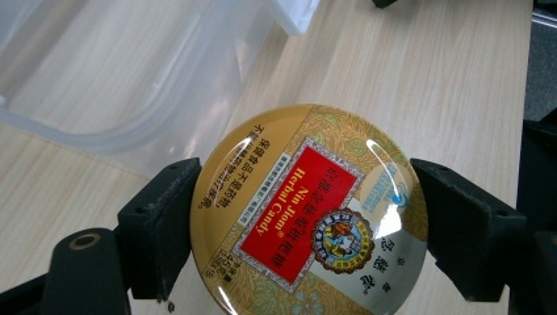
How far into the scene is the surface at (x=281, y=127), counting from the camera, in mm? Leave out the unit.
82
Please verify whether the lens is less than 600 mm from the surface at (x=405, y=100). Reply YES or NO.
YES
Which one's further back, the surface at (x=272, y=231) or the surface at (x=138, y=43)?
surface at (x=138, y=43)
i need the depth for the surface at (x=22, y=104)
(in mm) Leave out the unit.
231
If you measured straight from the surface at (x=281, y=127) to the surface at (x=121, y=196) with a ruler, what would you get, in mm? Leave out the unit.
176
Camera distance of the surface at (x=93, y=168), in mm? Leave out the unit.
215
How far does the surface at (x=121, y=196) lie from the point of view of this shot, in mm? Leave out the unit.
209
